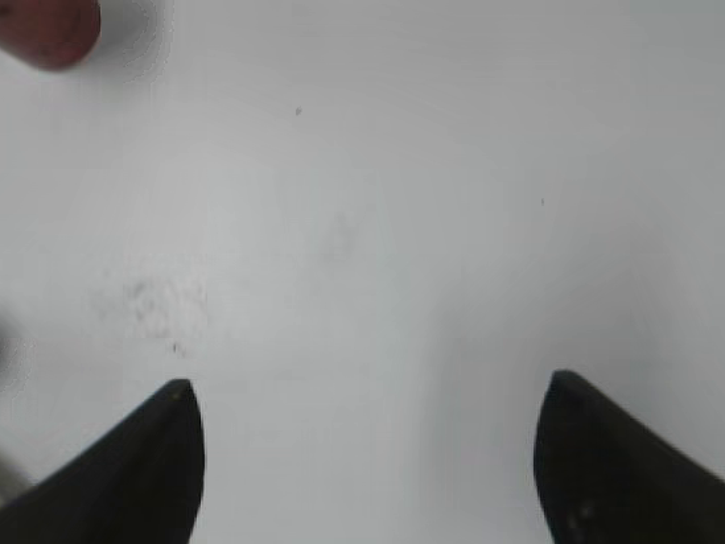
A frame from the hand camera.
Across and up/down, how far is the red can from where the TCP is pointing, in inches?
left: 6.3in and up: 2.2in

Still short of the red can after the jaws advance 20in straight ahead?
no

